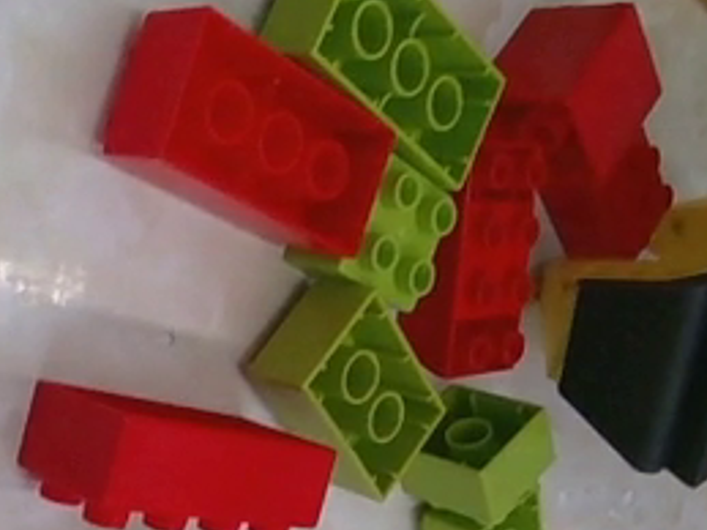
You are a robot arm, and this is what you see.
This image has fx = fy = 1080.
Figure out whether the surface at 96,102 or the surface at 566,359 is nearer the camera. Answer in a sentence.
For the surface at 566,359 versus the surface at 96,102, closer to the camera is the surface at 96,102.

Give the depth of the surface at 419,282 relative to the camera. Answer in a sentence.
From the viewpoint of this photo, the surface at 419,282 is 27.7 centimeters away.

Find the distance between the surface at 162,525 and the camera. Answer in a sentence.
In this image, the depth of the surface at 162,525 is roughly 21.3 centimeters.

What distance separates the surface at 301,460 from the camera? Answer in a sentence.
The depth at the surface at 301,460 is 23.7 centimeters.

Are the camera and the surface at 143,348 less than 30 centimeters apart? (Y/N)
Y

What's the distance from my viewpoint to the surface at 206,427? Answer in a sentence.
The surface at 206,427 appears at a camera distance of 21.5 centimeters.

distance the surface at 566,359 and the surface at 419,282
Answer in a sentence.
Taking depth into account, the surface at 566,359 and the surface at 419,282 are 7.5 centimeters apart.

